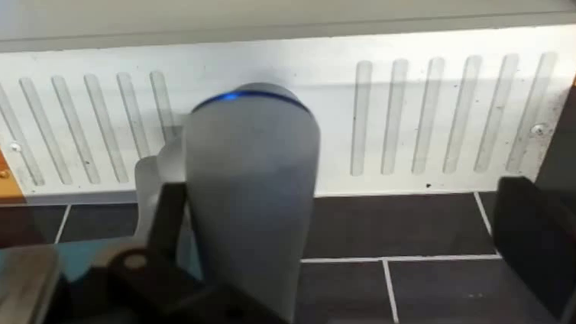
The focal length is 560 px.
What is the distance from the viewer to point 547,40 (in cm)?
28.7

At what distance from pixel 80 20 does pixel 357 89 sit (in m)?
0.17

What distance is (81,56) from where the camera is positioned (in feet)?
0.98

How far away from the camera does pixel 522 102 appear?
1.028ft

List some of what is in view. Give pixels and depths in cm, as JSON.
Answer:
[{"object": "white ribbed ledge", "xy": [453, 116], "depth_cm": 32.1}, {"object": "sink box", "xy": [262, 1], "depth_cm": 31.8}]

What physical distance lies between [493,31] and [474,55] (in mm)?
15

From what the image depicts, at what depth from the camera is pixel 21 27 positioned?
0.32 m

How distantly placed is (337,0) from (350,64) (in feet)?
0.14

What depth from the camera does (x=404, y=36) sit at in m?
0.29

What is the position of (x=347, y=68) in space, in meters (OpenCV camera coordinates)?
(0.032, -0.050, 0.300)

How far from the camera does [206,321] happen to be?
8.9 centimetres

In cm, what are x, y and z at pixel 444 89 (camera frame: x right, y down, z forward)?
(8.5, -3.9, 30.9)

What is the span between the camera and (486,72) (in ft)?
0.99

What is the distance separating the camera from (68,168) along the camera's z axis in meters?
0.35

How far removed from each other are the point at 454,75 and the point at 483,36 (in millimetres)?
25
